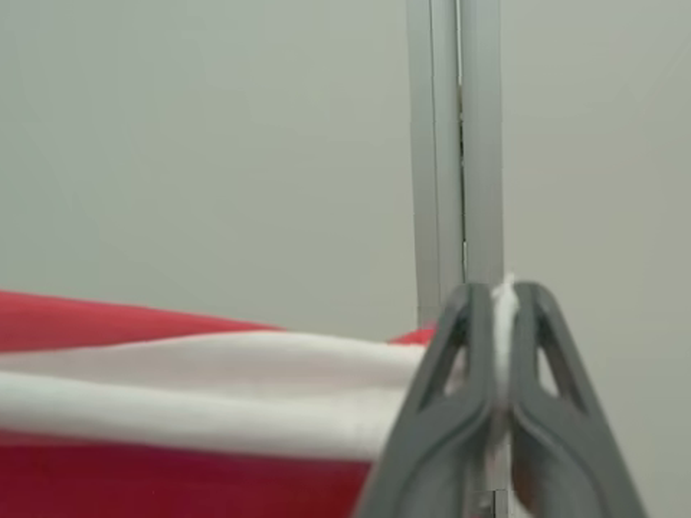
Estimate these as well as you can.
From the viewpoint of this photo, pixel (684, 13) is 0.49 m away.
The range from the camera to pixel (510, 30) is 0.55 m.
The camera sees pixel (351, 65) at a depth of 0.59 m.
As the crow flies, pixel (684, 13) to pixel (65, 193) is 0.55 m.
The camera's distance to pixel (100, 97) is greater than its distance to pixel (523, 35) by 0.13 m.
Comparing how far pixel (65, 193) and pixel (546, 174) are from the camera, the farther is pixel (65, 193).
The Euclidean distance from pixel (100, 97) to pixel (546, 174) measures 0.40 m.
